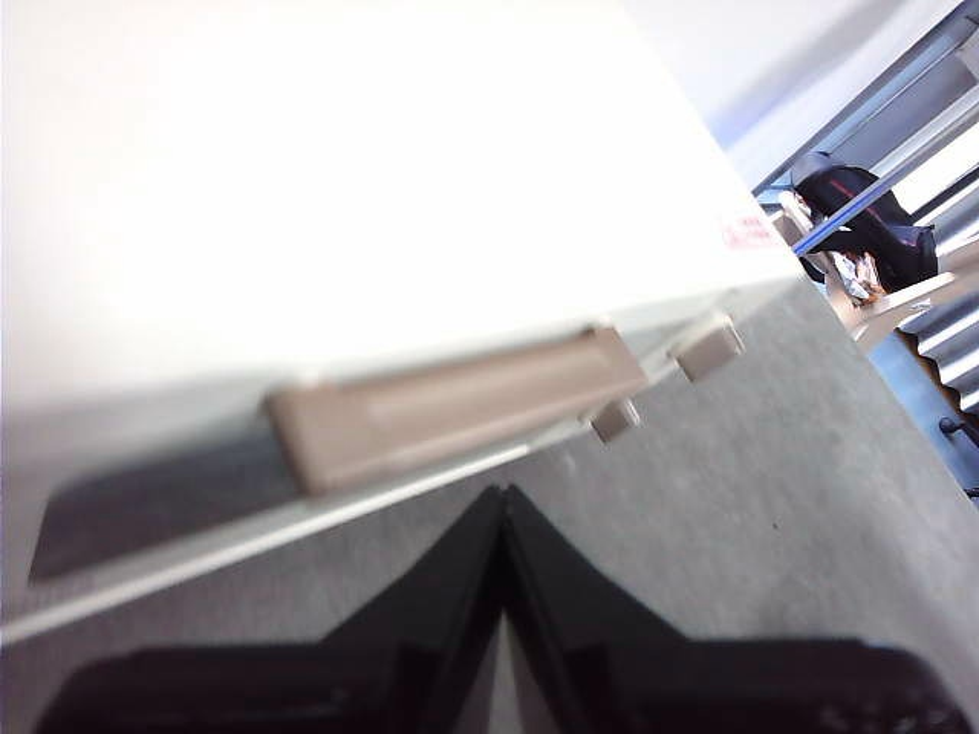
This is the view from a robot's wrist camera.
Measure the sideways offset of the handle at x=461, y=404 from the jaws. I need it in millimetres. 12 to the left
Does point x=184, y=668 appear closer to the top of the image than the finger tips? No
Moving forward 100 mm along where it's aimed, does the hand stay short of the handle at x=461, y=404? No
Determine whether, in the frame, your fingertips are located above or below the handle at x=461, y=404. Below
